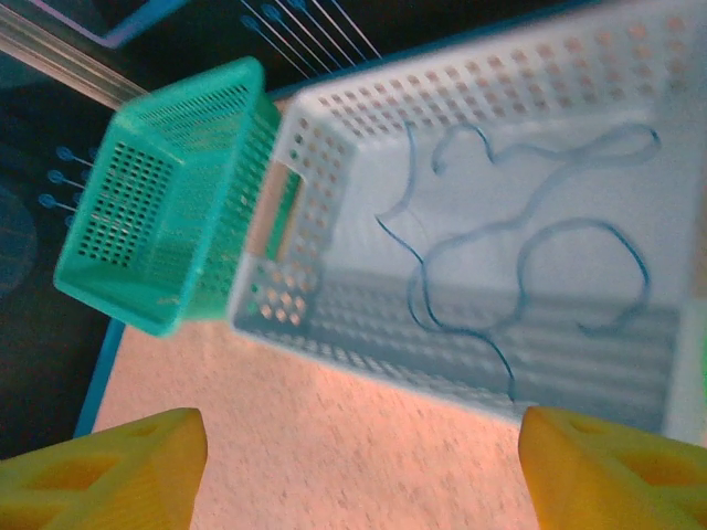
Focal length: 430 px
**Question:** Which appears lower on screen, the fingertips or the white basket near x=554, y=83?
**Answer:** the fingertips

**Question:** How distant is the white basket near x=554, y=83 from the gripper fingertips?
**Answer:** 26.1 centimeters

